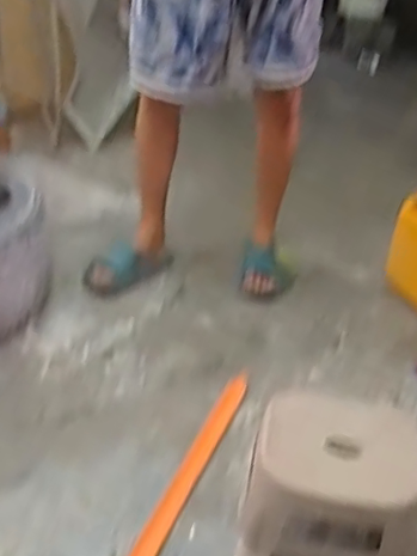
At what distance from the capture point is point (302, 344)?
149.4 centimetres

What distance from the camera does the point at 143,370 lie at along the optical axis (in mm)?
1406

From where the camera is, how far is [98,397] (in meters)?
1.33

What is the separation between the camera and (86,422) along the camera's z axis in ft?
4.13

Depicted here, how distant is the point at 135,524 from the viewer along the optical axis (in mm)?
1053

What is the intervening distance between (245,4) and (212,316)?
653 millimetres

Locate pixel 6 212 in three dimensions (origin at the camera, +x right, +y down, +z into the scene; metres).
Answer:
(-0.397, -0.124, 1.406)

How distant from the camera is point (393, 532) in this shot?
3.028 ft

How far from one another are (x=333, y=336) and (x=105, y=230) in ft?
2.40

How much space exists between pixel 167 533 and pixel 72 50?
1681 millimetres

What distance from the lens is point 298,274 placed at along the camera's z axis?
1755 mm

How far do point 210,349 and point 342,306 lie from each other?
36.6 centimetres

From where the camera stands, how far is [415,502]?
3.005 feet

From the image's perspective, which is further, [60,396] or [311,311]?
[311,311]

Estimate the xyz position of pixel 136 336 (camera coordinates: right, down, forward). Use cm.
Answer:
(-15.5, 13.3, 149.4)

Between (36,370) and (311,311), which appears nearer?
(36,370)

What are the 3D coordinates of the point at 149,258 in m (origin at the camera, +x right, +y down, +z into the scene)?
(-0.136, -0.040, 1.640)

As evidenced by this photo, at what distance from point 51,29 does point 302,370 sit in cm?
139.4

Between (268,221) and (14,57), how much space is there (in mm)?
1069

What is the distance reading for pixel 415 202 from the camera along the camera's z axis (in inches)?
62.97
